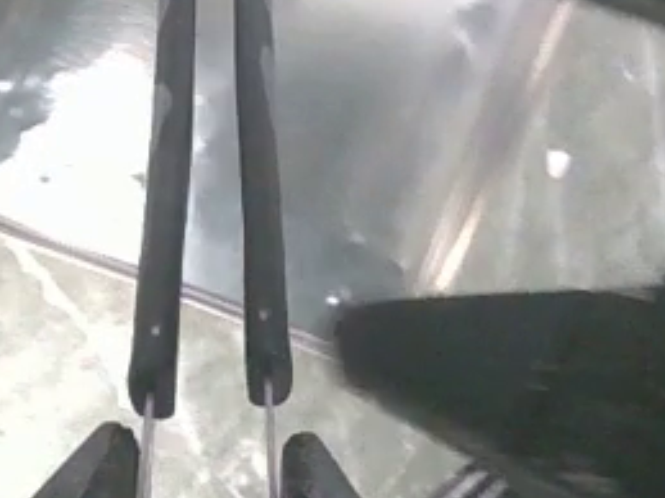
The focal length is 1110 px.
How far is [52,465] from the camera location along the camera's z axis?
14.05 inches

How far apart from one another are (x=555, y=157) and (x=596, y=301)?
0.784ft

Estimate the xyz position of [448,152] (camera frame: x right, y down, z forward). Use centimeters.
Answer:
(4.0, -3.4, 40.0)

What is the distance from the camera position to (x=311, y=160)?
377 mm

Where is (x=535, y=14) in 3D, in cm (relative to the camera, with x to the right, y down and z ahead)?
(7.1, -8.3, 40.5)

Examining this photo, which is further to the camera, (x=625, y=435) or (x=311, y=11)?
(x=311, y=11)

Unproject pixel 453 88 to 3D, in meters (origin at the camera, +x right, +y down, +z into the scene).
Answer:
(0.041, -0.056, 0.396)

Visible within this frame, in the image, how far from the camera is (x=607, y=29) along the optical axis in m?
0.421

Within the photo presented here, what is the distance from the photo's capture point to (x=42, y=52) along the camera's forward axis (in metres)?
0.332

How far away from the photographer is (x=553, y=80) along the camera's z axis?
0.414m

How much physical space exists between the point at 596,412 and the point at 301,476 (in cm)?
7.1

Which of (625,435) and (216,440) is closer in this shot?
(625,435)

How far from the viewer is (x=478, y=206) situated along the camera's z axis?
40.9 cm

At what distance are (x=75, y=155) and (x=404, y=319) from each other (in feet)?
0.620

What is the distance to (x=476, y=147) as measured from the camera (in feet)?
1.329

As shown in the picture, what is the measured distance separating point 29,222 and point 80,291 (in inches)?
1.11

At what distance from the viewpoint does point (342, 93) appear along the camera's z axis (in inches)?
14.88

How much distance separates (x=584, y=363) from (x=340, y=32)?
0.217 metres

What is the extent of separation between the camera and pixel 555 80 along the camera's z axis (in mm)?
415

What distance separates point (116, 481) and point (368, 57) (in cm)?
27.5
